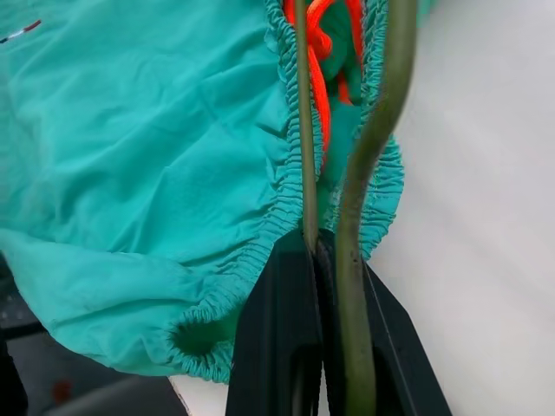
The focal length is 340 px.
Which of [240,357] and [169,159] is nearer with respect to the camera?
[240,357]

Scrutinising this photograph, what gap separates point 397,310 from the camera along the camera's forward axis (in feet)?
0.220

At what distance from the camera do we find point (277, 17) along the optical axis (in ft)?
0.400

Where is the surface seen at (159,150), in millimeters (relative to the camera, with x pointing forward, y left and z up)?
(135, 45, 22)

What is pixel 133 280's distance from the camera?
0.111 metres

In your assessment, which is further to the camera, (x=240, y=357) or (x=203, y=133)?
(x=203, y=133)

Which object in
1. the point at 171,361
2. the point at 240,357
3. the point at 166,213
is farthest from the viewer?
the point at 166,213

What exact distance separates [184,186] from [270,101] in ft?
0.147

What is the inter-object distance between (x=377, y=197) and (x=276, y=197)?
0.033 meters

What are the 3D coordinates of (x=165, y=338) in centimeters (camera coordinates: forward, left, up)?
(9.6, 3.1, -3.7)

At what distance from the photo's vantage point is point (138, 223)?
0.126 m

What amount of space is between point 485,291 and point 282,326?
5.87 inches

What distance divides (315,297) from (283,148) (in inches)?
2.58

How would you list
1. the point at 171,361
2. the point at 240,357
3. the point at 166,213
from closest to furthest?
the point at 240,357
the point at 171,361
the point at 166,213

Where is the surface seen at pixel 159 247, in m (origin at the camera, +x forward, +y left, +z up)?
(0.121, 0.040, -0.014)

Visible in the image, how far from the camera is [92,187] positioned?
13.9 cm

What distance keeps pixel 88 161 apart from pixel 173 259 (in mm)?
61

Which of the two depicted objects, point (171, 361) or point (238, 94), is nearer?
point (171, 361)

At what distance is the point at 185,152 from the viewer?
13.0cm

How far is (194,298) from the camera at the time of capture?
0.106m

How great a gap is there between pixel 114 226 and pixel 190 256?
0.037m

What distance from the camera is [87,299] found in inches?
4.50

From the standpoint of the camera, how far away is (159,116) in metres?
0.137
